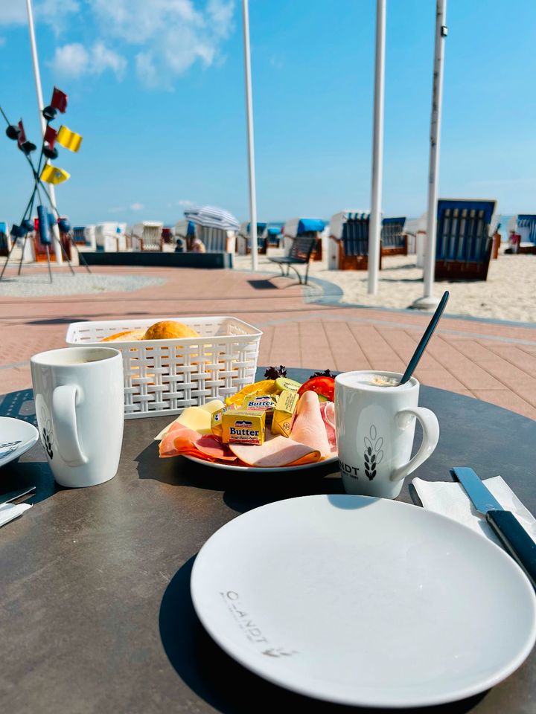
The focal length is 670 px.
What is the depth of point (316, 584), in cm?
42.2
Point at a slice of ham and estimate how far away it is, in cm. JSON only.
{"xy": [275, 453], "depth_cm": 56.5}
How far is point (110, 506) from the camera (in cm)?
53.2
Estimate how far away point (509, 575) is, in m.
0.410
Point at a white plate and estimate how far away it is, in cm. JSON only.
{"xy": [260, 468], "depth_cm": 54.8}
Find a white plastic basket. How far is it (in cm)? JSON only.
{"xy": [177, 361], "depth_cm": 70.3}
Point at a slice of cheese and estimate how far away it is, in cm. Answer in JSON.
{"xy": [193, 419], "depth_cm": 65.0}
